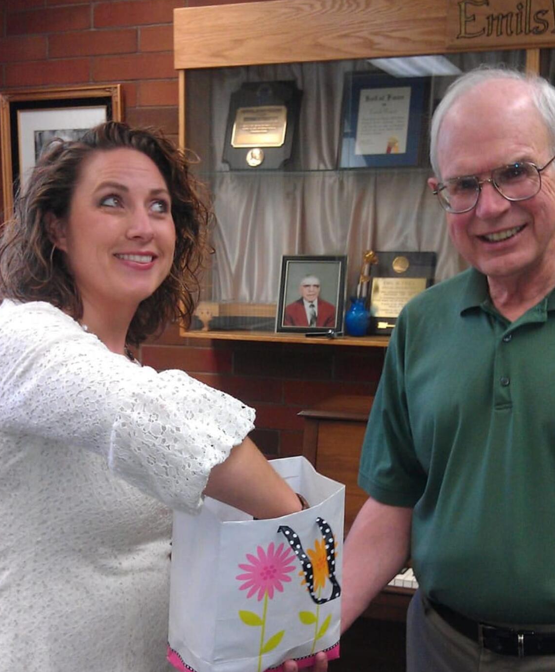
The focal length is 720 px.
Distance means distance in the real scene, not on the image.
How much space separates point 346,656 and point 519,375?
4.54ft

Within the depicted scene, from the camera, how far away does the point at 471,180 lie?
1172 millimetres

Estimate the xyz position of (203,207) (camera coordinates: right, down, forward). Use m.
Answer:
(-0.15, -0.27, 1.50)

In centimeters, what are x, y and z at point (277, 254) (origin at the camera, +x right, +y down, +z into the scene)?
(0, -27, 244)

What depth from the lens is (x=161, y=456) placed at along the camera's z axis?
2.50 feet

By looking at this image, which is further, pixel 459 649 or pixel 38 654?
pixel 459 649

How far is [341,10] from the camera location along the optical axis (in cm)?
205

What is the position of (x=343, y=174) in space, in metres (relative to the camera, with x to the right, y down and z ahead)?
(0.22, -0.53, 2.37)

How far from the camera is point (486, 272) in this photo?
3.96 ft

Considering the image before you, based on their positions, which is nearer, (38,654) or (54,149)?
(38,654)

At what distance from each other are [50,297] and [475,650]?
89 centimetres

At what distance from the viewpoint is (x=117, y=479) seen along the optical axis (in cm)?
103

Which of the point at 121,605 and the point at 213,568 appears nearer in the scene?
the point at 213,568

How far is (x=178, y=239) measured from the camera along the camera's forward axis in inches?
57.6

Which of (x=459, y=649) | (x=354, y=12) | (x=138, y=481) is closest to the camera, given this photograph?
(x=138, y=481)

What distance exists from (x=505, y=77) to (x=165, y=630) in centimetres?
104

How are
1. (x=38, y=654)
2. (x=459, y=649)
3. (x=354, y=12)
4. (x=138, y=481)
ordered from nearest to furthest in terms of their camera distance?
(x=138, y=481) < (x=38, y=654) < (x=459, y=649) < (x=354, y=12)

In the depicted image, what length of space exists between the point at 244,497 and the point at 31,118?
93.1 inches

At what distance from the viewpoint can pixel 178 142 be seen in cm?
250

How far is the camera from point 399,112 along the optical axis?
225 cm

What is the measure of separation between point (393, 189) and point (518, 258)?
3.97ft

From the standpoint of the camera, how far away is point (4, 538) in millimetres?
999

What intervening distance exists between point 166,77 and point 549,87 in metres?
1.72
